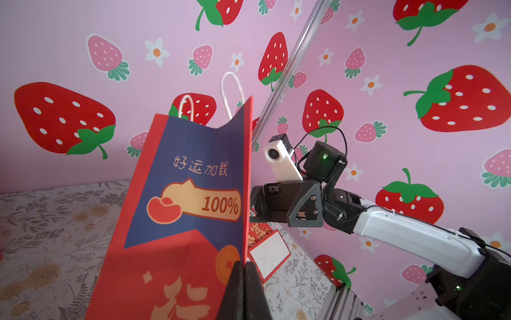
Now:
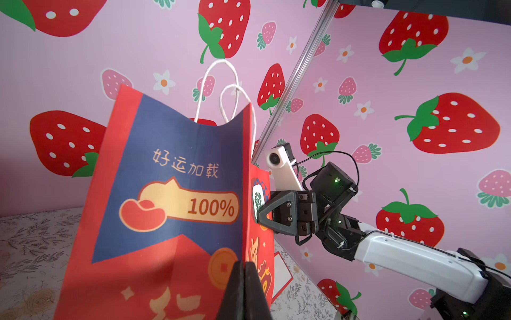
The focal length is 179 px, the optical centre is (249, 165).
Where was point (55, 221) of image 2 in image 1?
[53, 198]
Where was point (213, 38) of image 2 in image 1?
[209, 1]
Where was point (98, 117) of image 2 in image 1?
[88, 91]
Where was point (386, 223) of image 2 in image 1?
[385, 202]
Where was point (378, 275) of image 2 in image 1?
[374, 252]
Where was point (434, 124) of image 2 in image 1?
[445, 100]
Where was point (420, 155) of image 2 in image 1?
[427, 133]
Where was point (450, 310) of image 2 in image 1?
[444, 285]
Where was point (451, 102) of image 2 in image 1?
[466, 76]
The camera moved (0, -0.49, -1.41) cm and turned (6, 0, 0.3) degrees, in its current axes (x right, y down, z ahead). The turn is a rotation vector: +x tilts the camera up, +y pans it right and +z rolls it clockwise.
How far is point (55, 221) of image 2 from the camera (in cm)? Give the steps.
Match in image 1: (53, 198)
Lens distortion: small
Without the rotation = (53, 198) rotated by (-6, 0, -0.3) degrees = (48, 219)
Shift in x = 48 - 55 = -7 px, too small to triangulate
Estimated depth: about 47.3 cm
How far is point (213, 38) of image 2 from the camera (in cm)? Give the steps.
Match in image 1: (209, 1)
Lens distortion: small, but non-square pixels can throw off triangulation
Estimated depth: about 51.7 cm
